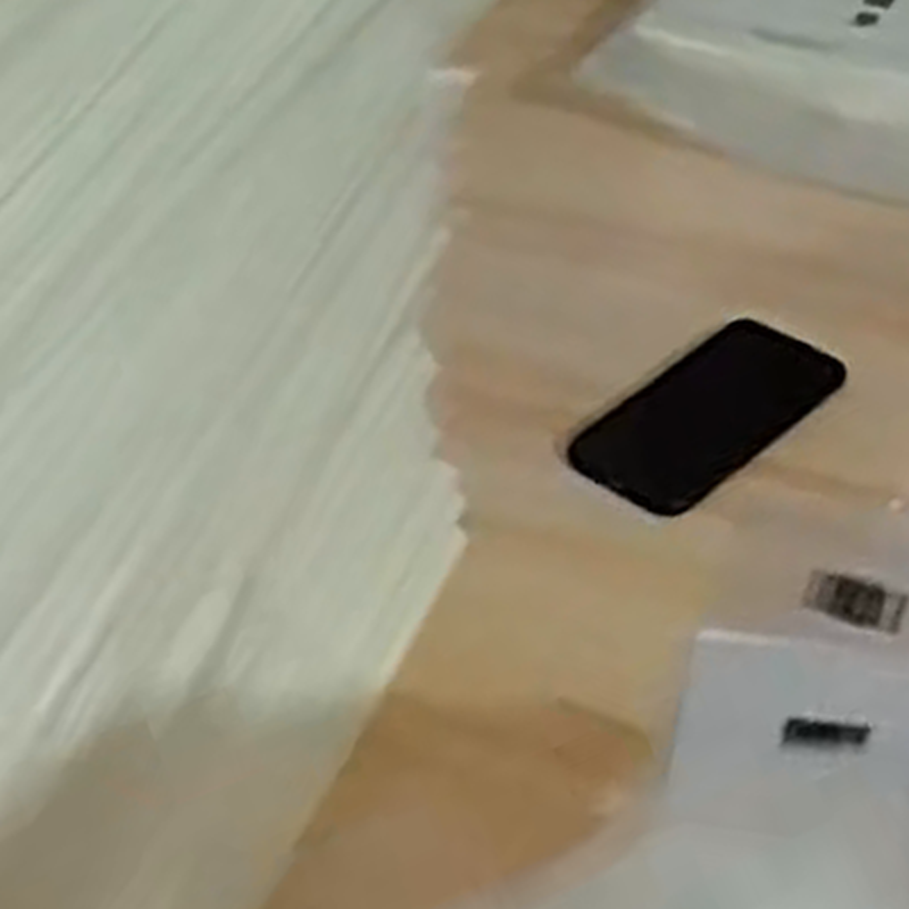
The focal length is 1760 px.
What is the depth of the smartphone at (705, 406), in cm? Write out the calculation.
Edge pixels: (605, 489), (807, 343)
True size across the line of sight: about 13.0 cm
Apparent size = sqrt((807 - 605)^2 + (489 - 343)^2) = 249 px
Distance = focal length * true size / apparent size = 1760 * 13.0 / 249 = 91.9 cm
